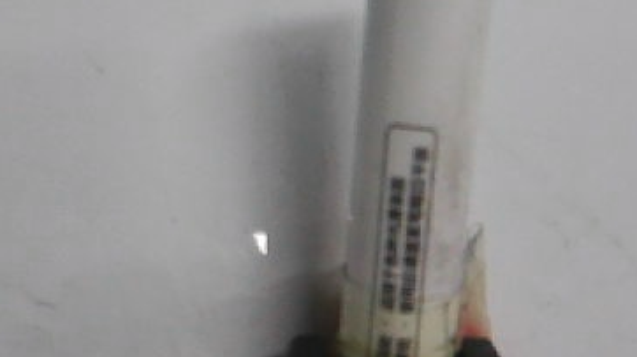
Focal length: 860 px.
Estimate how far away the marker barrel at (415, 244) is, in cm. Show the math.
Actual size ~ 1.5 cm
Edges: (346, 239), (467, 249)
Apparent size = sqrt((467 - 346)**2 + (249 - 239)**2) = 121 px
Depth = focal length * actual size / apparent size = 860 * 1.5 / 121 = 10.7 cm
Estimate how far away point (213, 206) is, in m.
0.124
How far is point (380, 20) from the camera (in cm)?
9.8
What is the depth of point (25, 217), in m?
0.116
